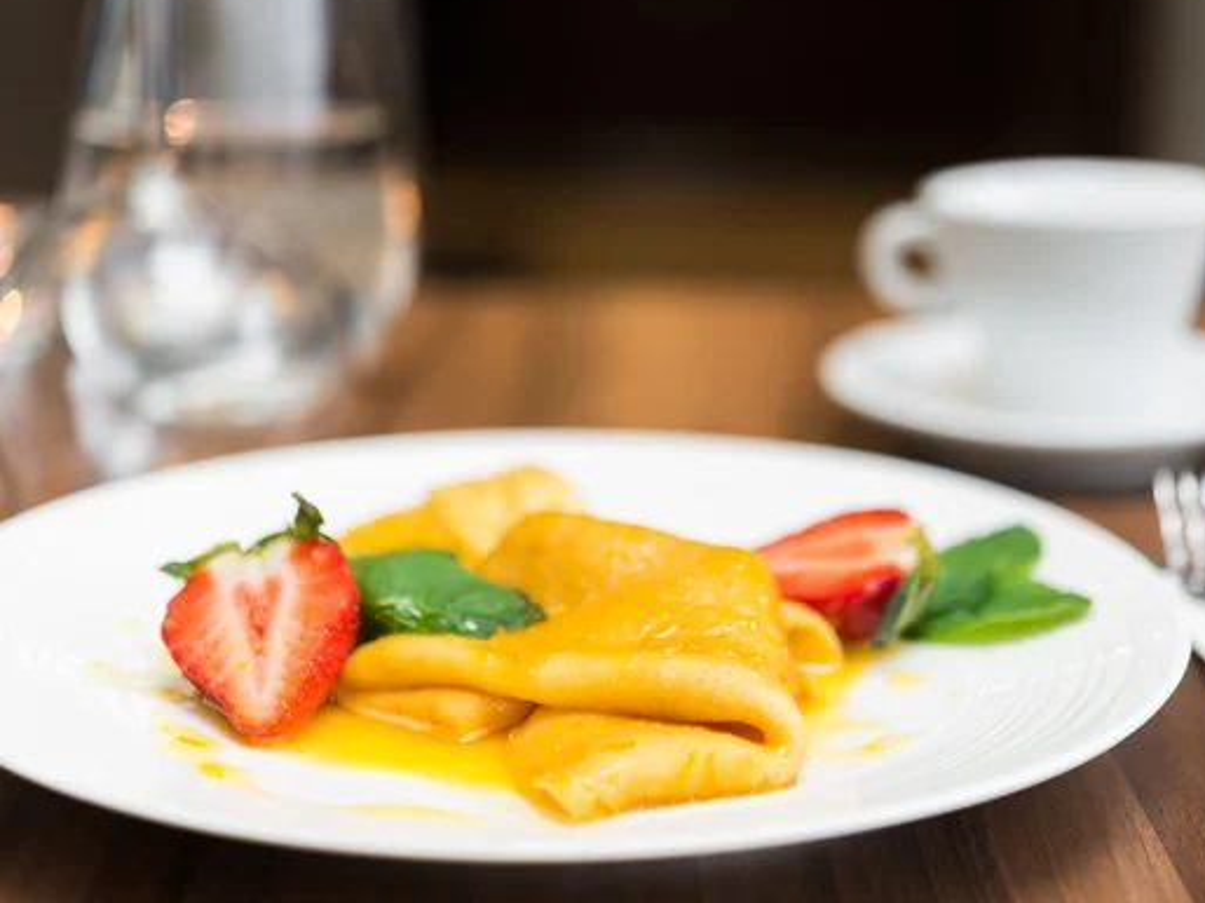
Q1. What depth does the camera see the white coffee cup at?
A1. 85.8 cm

Q2. Which is closest to the camera between the folded crepe @ [615, 671] and the white saucer?
A2. the folded crepe

Q3. the strawberry half @ [266, 625] how wide
A3. 4.5 cm

